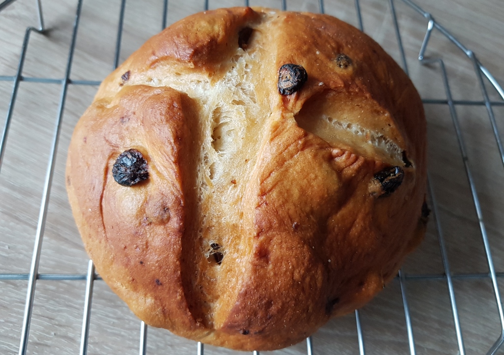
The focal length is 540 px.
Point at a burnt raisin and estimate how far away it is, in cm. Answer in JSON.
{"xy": [130, 168], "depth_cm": 18.4}
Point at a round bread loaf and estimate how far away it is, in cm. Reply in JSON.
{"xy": [250, 176], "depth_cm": 18.3}
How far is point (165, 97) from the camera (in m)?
0.188
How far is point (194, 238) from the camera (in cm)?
18.5
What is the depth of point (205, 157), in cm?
18.7
